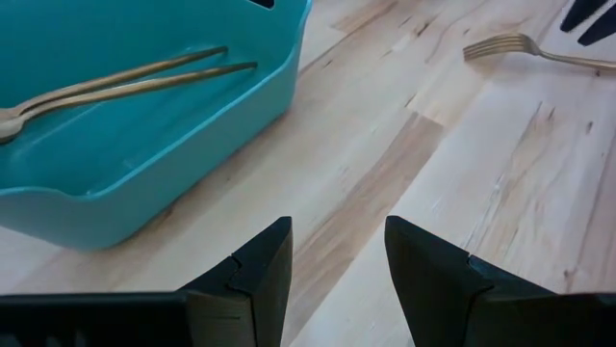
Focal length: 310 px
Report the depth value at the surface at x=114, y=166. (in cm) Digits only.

20.4

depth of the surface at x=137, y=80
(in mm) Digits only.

219

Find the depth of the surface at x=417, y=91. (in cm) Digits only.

25.4

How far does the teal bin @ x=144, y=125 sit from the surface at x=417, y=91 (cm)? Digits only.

21.2

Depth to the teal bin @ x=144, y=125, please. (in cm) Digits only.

22.5

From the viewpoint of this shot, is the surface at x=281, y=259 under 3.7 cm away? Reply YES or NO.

NO.

